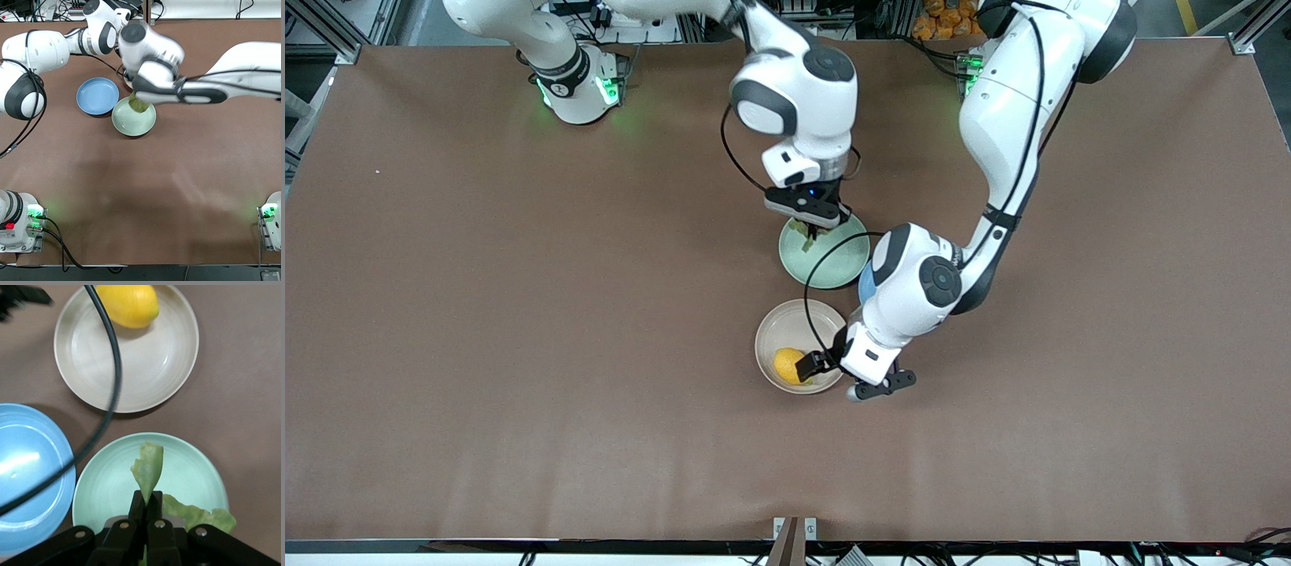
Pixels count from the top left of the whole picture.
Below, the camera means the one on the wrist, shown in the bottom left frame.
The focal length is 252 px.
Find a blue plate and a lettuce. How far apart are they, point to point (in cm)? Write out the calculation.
Blue plate: pixel (12, 476), depth ≈ 33.9 cm
Lettuce: pixel (150, 469), depth ≈ 15.6 cm
Difference across the image ≈ 20.6 cm
Depth difference = 33.9 − 15.6 = 18.3 cm
Straight-line distance = √(difference across the image² + depth difference²) = √(20.6² + 18.3²) = 27.6 cm
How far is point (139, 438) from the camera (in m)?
0.319
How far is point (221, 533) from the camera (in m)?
0.108
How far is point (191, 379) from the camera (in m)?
0.350
